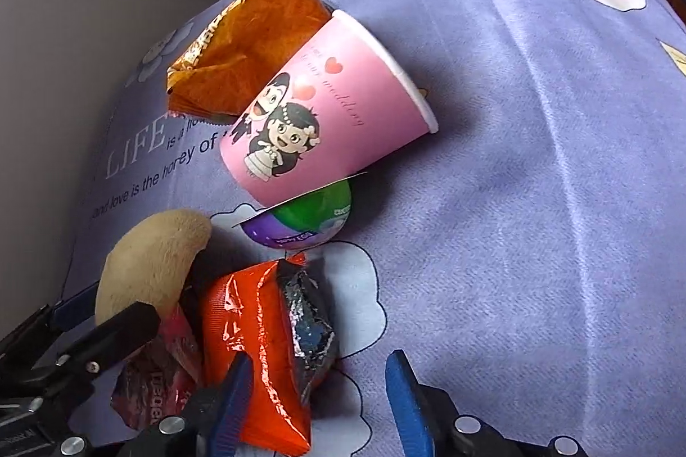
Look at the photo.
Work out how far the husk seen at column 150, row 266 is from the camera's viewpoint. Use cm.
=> In camera coordinates, the husk seen at column 150, row 266 has a depth of 15.6 cm.
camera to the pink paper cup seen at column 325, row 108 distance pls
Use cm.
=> The z-distance from the camera to the pink paper cup seen at column 325, row 108 is 12.4 cm.
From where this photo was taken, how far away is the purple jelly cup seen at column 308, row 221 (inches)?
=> Relative to the camera, the purple jelly cup seen at column 308, row 221 sits at a depth of 5.7 in.
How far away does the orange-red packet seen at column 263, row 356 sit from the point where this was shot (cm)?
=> The orange-red packet seen at column 263, row 356 sits 13.9 cm from the camera.
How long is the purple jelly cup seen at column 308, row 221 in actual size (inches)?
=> Tip to tip, the purple jelly cup seen at column 308, row 221 measures about 1.8 in.
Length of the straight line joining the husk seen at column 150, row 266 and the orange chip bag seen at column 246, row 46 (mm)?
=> The real-world distance between the husk seen at column 150, row 266 and the orange chip bag seen at column 246, row 46 is approximately 127 mm.
